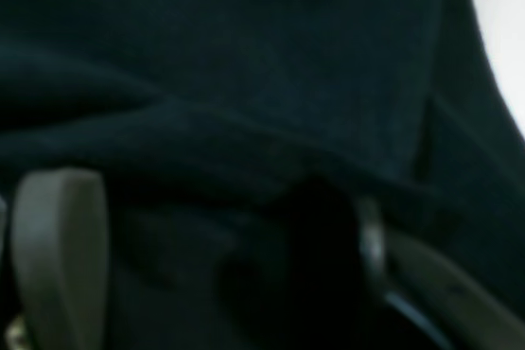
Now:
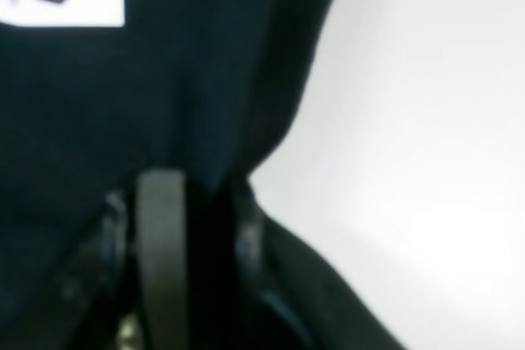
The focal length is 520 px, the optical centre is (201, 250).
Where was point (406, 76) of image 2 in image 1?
out of view
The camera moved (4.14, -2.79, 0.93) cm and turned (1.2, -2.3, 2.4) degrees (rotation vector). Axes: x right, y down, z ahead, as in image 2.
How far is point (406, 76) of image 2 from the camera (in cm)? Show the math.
Same point in image 1: out of view, so can't triangulate
Depth ≈ 12.0 cm
